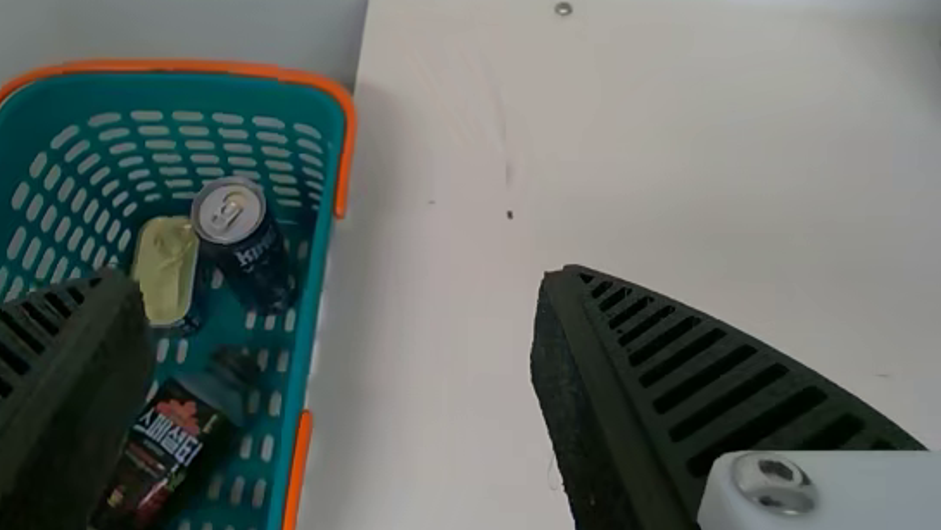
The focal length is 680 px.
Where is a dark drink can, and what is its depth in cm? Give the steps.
Position in the image: (237, 228)
Opposite edges: (214, 261), (280, 230)
Size in the image = sqrt((280 - 214)^2 + (261 - 230)^2) = 73 px
Actual size: about 5.3 cm
Depth = focal length * actual size / size in the image = 680 * 5.3 / 73 = 49.4 cm
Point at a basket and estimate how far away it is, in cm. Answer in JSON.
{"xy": [95, 149], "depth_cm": 56.5}
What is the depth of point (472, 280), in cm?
46.9
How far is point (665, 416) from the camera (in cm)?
8.1
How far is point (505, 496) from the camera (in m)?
0.405
